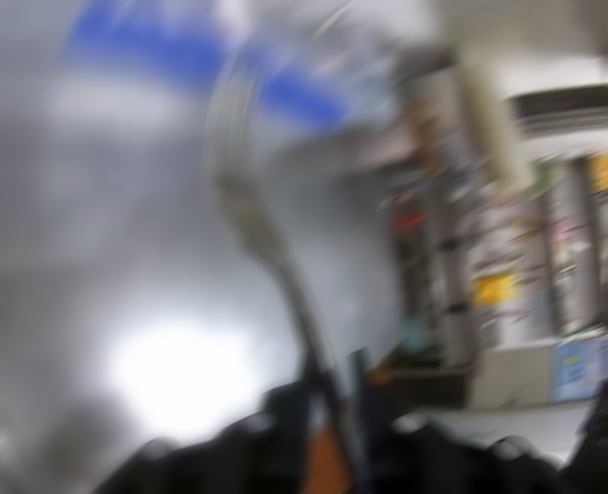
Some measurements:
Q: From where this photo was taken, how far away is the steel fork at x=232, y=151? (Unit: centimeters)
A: 11.6
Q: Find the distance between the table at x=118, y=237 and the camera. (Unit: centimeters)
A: 21.9
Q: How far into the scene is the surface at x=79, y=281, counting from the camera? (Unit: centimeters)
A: 18.8
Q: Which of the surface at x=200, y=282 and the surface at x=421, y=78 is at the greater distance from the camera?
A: surface at x=421, y=78
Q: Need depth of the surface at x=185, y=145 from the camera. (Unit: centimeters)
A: 28.7
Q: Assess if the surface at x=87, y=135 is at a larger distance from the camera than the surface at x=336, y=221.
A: no
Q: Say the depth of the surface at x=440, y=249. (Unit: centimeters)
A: 206.6
